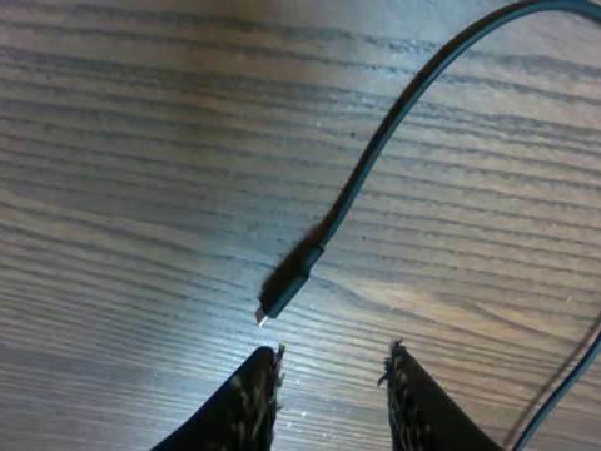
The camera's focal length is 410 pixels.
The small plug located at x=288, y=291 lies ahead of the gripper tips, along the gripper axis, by 0.069 metres.
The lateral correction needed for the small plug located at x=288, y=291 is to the left.
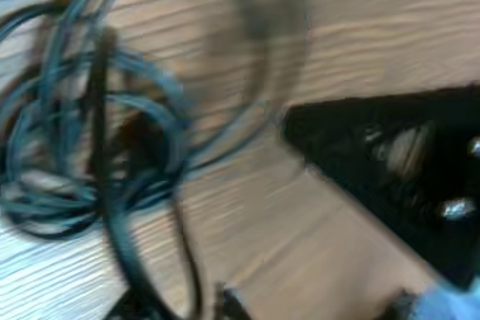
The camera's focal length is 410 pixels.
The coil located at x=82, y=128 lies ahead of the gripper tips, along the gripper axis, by 0.110 metres.
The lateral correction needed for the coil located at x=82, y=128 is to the left.
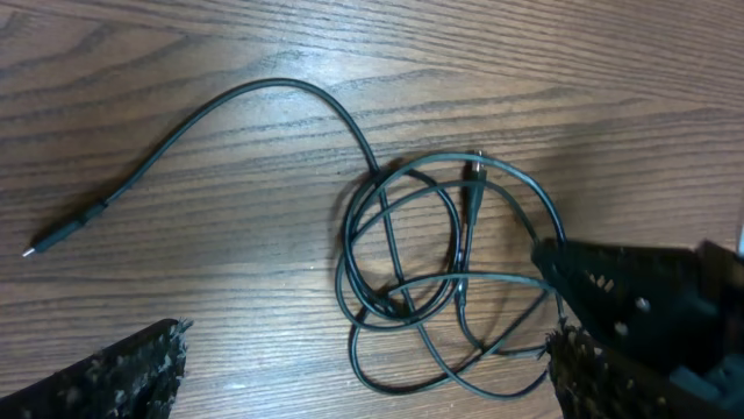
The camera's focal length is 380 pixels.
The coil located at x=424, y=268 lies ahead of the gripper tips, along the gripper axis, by 0.146 metres.
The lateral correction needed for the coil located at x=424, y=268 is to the right.
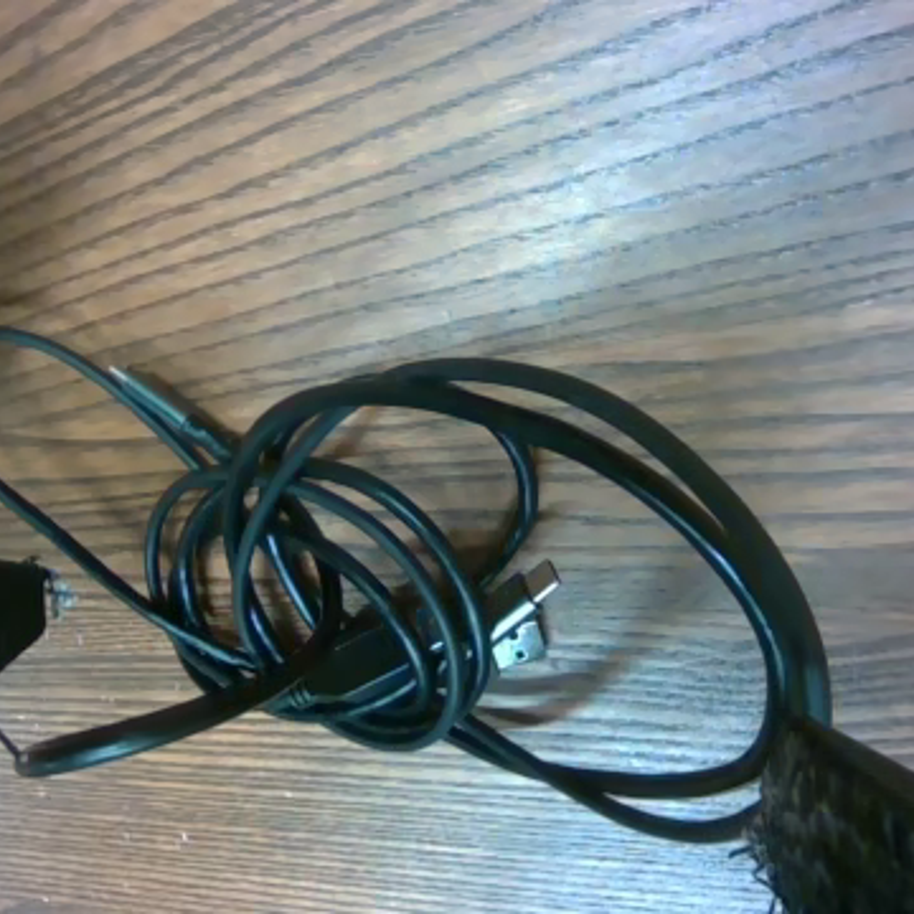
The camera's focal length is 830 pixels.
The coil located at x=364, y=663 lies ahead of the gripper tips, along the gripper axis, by 0.090 metres.
